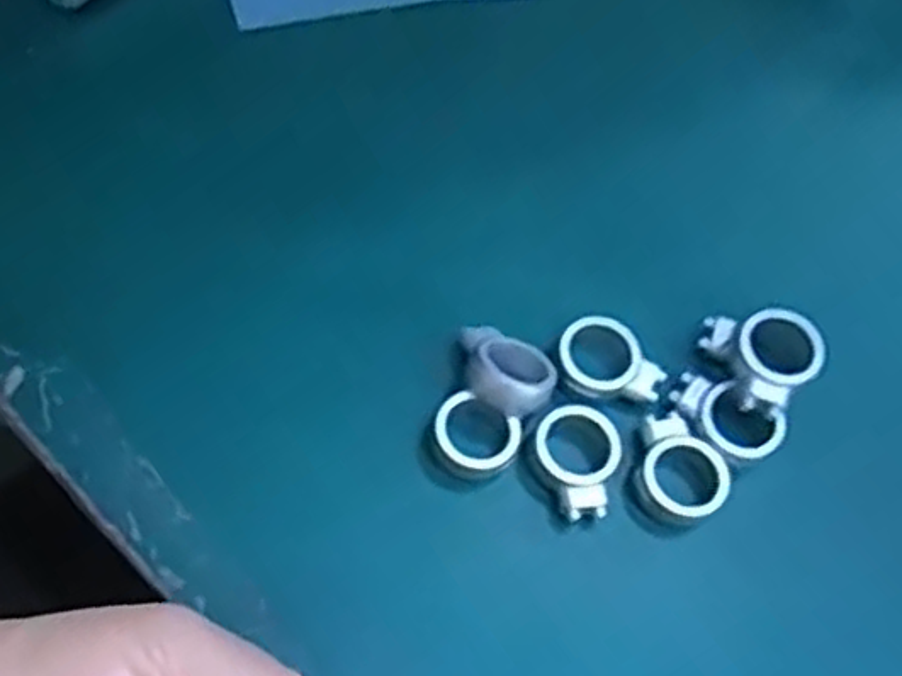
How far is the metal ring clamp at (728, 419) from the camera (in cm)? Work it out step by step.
Edges: (674, 386), (782, 445)
Real size ≈ 3.7 cm
Apparent size = sqrt((782 - 674)^2 + (445 - 386)^2) = 123 px
Focal length ≈ 1040 px
Depth = focal length * real size / apparent size = 1040 * 3.7 / 123 = 31.3 cm
